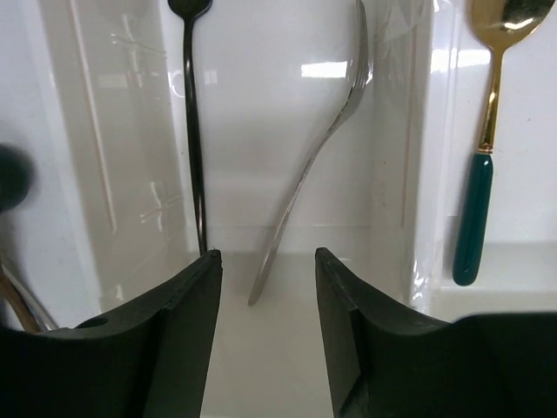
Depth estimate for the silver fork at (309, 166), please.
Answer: 20.8 centimeters.
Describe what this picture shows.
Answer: A two-fingered black gripper is held over a white tray with compartments holding a silver fork, a black utensil and a gold utensil with a green handle.
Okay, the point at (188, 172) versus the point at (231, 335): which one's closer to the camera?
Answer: The point at (188, 172).
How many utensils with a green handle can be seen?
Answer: Just one.
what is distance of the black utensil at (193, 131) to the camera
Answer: 21.1 centimeters.
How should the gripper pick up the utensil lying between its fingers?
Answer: Close the fingers gently around the middle of its thin handle and lift it straight up, clear of the tray walls.
